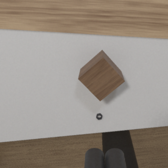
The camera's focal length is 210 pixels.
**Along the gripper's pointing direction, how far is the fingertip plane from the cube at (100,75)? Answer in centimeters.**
14.8 cm.

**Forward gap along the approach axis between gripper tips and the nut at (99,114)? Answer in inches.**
7.4 in.

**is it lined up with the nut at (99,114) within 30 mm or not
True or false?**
False.

